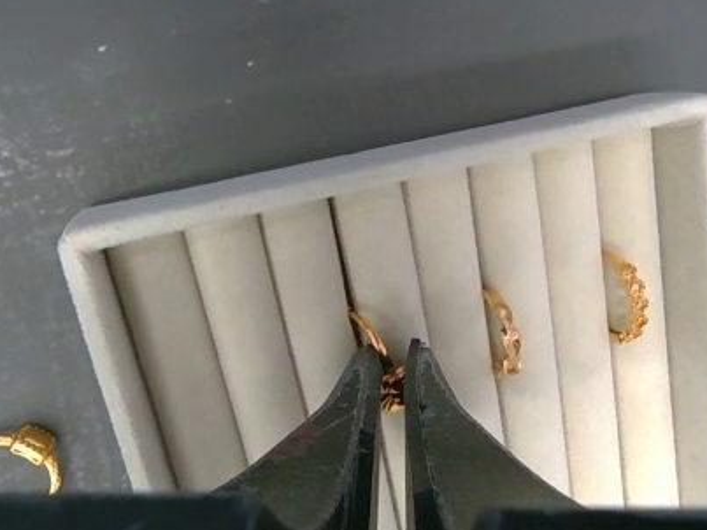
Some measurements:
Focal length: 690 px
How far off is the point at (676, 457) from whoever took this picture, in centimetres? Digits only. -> 17.8
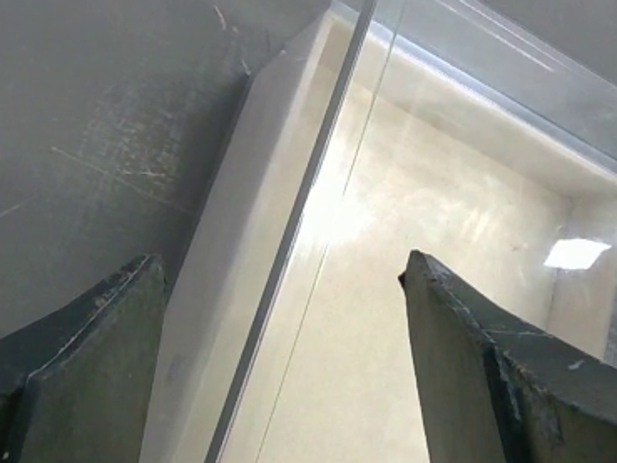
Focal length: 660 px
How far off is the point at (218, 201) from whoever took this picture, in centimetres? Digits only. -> 22.9
